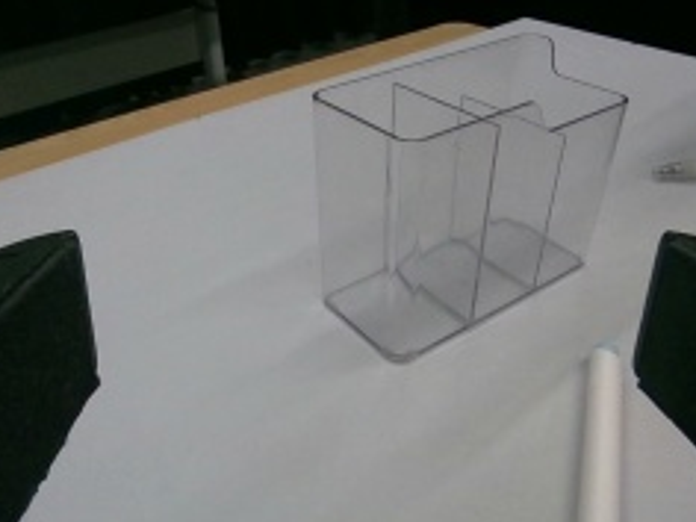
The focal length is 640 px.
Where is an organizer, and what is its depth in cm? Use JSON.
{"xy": [467, 137], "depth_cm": 22.4}
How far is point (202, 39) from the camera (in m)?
1.900
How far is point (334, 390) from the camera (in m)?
0.265
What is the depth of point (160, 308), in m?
0.313
